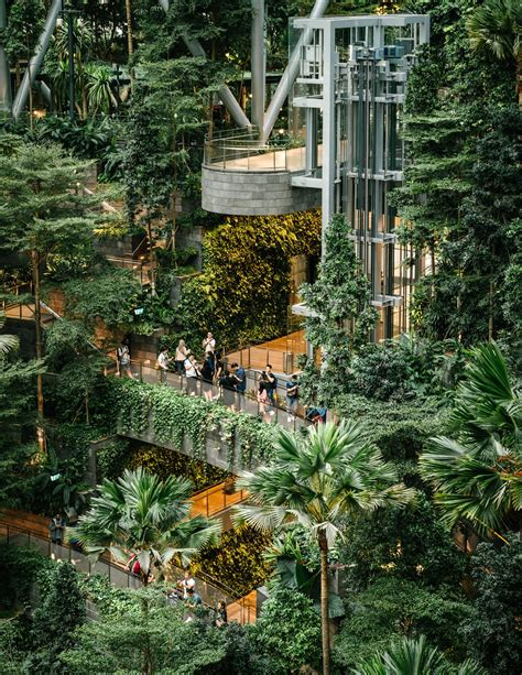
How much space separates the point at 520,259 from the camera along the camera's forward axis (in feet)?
94.1

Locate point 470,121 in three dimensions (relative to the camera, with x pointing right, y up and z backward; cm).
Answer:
(469, 482, -3247)

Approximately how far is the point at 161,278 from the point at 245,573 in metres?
8.44

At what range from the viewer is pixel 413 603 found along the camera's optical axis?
24312mm

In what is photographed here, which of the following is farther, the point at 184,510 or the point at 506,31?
the point at 506,31

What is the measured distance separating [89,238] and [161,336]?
3.84 metres

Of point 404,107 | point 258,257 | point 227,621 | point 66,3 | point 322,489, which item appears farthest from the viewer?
point 66,3

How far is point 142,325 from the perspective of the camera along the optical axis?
3834 centimetres

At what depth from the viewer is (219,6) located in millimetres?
40625

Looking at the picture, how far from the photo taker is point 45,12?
152ft

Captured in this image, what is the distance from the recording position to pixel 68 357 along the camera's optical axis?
3706 cm

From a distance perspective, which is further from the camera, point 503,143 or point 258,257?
point 258,257

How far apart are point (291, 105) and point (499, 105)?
6181 mm

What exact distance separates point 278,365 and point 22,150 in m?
8.50

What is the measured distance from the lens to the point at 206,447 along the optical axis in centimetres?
3541

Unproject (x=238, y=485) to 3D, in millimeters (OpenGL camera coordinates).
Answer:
(-376, -2460, -24234)

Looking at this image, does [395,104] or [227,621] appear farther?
[395,104]

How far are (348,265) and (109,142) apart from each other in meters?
15.1

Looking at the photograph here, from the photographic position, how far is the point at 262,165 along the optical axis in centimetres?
3756

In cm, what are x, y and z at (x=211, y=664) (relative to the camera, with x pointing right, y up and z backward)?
(-85, -565, -2511)

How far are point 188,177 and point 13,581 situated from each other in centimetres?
1266

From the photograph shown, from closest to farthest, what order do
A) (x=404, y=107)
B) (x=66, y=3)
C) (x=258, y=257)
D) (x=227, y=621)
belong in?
(x=227, y=621) → (x=404, y=107) → (x=258, y=257) → (x=66, y=3)

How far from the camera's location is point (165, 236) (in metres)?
40.3
